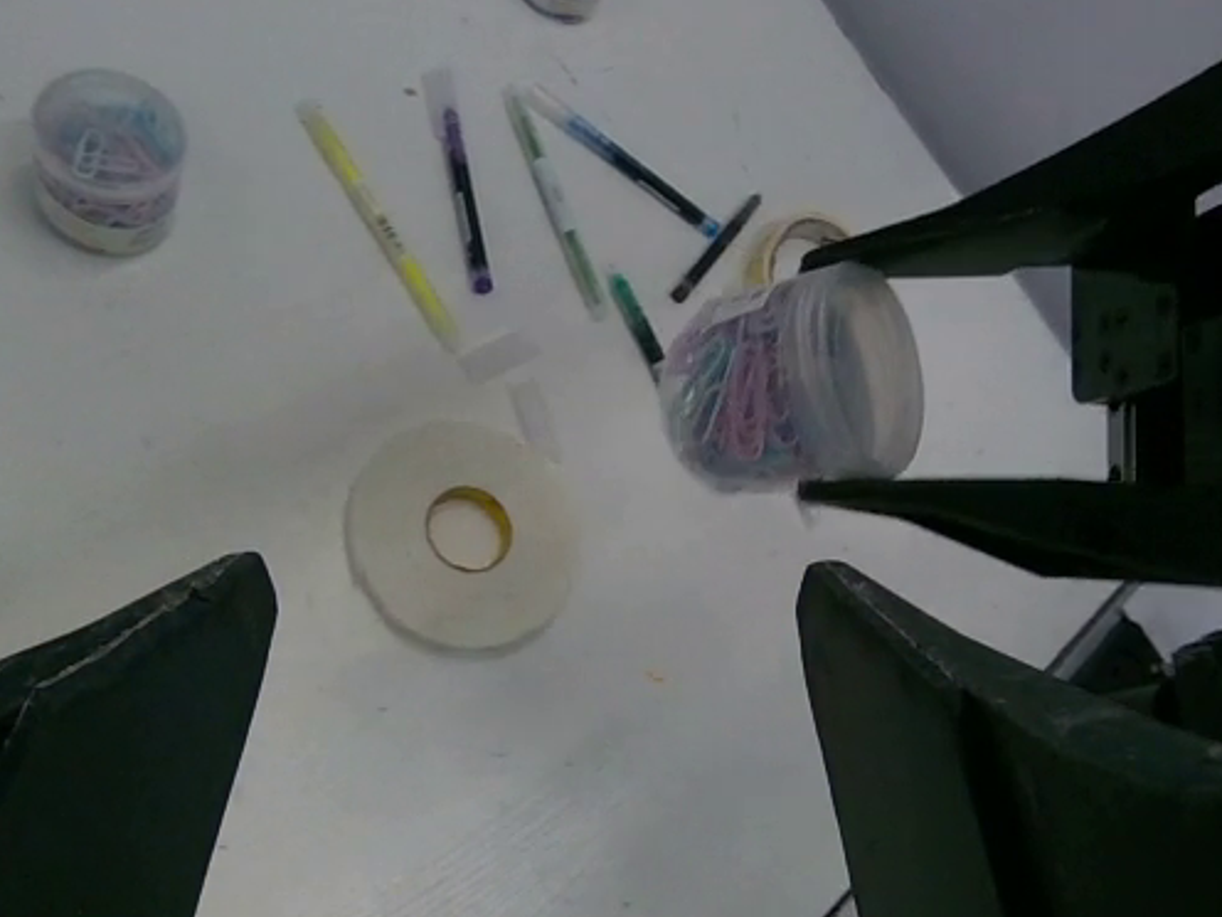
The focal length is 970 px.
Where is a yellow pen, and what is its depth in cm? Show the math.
Location: (319, 126)
Edges: (304, 104), (458, 348)
Size in pixels = √((458 − 304)² + (348 − 104)²) = 289 px
Actual size ≈ 15.2 cm
Depth = focal length × actual size ÷ size in pixels = 970 × 15.2 ÷ 289 = 51.0 cm
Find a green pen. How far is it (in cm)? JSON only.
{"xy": [553, 200], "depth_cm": 55.1}
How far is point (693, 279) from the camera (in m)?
0.575
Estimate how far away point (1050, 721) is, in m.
0.083
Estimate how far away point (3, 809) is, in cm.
8.2
